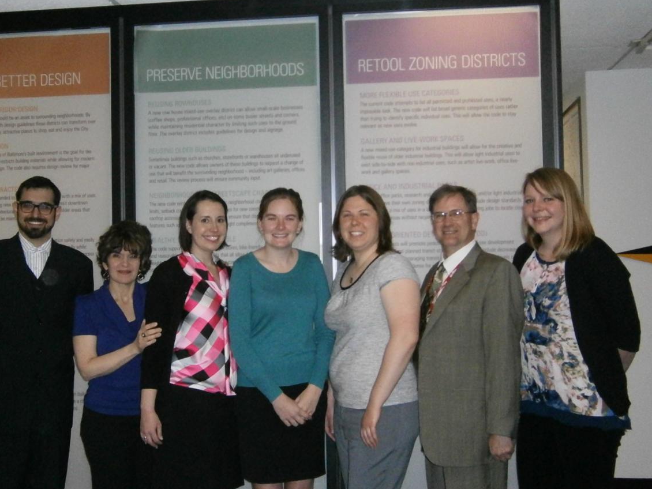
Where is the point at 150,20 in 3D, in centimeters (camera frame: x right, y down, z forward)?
(-90, -115, 334)

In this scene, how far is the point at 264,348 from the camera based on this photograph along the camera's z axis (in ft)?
7.94

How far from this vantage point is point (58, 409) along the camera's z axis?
2621 millimetres

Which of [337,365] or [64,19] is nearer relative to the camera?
[337,365]

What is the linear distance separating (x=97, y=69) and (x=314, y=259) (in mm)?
1671

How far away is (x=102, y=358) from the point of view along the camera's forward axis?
2.46 metres

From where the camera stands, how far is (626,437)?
472cm

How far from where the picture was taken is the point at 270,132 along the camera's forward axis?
3.32 m

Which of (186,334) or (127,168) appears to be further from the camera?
(127,168)

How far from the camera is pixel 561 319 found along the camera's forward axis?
2353mm

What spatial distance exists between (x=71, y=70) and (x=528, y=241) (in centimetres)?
240

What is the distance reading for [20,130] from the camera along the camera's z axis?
11.0 ft

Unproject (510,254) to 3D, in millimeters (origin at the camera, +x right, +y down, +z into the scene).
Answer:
(880, 45, 3266)

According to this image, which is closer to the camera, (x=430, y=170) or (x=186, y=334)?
(x=186, y=334)

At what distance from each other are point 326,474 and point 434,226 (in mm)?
1408

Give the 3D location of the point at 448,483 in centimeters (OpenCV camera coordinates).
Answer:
(41, 81, 231)

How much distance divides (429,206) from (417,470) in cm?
135

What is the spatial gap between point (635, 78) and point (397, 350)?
3.46 m

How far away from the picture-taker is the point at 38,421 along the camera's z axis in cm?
257

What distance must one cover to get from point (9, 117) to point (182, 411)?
1956 mm

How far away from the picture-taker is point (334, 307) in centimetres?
248
